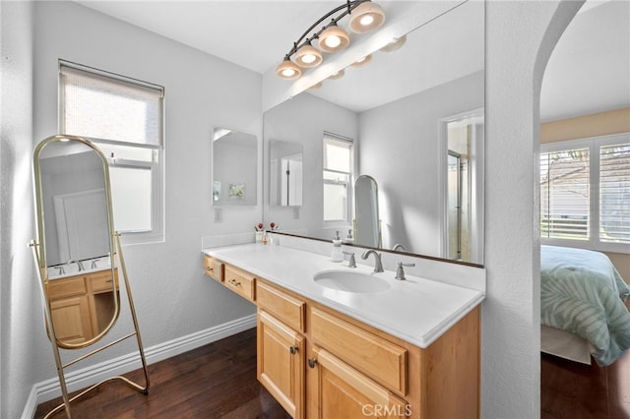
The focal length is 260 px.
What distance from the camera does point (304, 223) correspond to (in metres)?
2.22

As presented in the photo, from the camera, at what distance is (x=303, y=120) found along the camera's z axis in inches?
87.5

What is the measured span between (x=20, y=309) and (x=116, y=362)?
78 centimetres

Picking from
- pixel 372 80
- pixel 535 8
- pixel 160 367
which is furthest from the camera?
pixel 160 367

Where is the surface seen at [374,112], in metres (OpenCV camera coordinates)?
(0.38, -0.62, 1.66)

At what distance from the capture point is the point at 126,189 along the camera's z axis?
196 centimetres

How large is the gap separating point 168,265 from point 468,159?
7.22 feet

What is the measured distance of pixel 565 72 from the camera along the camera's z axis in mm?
2570

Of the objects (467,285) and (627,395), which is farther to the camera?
(627,395)

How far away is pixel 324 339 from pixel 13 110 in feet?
5.87

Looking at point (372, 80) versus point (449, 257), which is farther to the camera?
point (372, 80)

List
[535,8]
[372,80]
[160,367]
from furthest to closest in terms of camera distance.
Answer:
[160,367] > [372,80] > [535,8]

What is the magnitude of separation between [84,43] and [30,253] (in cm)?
140

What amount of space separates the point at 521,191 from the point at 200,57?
2504 millimetres

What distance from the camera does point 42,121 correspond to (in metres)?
1.63

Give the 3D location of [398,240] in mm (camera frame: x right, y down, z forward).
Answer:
(483, 180, 1521)

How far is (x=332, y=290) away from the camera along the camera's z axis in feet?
3.88

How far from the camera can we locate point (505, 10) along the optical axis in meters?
1.10

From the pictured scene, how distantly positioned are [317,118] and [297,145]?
317 mm

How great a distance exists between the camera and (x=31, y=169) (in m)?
1.51

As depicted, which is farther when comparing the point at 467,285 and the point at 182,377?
the point at 182,377

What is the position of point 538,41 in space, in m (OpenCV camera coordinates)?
(0.86, -0.65, 1.01)

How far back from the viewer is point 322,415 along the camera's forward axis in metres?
1.13
